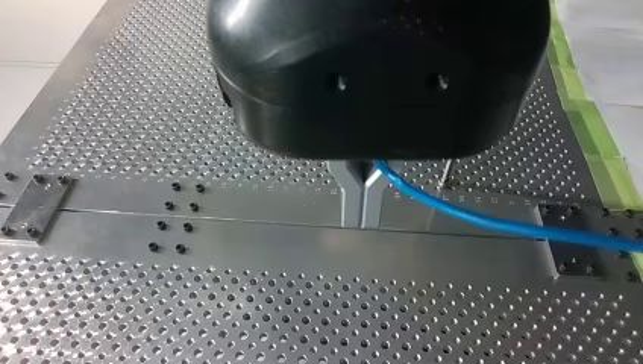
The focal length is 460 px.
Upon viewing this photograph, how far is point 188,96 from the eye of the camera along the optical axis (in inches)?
27.34

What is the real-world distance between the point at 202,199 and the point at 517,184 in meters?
0.399

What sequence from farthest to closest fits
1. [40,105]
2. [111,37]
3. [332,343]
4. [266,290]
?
[111,37] → [40,105] → [266,290] → [332,343]

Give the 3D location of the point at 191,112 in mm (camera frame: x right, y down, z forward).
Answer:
(-196, -121, 671)

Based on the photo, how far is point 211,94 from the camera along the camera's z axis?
69.9 cm

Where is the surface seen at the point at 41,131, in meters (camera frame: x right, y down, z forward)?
(-0.393, -0.090, 0.638)

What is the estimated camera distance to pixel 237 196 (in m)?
0.571

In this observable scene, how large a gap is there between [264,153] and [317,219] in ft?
0.432

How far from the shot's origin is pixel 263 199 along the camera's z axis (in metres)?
0.569

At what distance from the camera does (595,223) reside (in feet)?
1.811

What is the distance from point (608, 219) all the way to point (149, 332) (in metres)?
0.535

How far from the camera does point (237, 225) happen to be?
54.3cm

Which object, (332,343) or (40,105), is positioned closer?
(332,343)

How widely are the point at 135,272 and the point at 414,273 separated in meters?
0.303

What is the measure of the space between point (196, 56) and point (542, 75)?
1.842 ft

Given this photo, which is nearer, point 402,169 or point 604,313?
point 604,313

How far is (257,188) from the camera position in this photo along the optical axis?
1.902 feet

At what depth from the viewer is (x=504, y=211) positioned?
563 millimetres

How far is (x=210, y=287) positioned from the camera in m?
0.489

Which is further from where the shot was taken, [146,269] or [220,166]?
[220,166]

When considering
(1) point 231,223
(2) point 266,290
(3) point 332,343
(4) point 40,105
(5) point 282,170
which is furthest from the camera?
(4) point 40,105

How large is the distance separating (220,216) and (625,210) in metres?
0.493

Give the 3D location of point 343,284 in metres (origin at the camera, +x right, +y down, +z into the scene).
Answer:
(0.018, 0.095, 0.495)
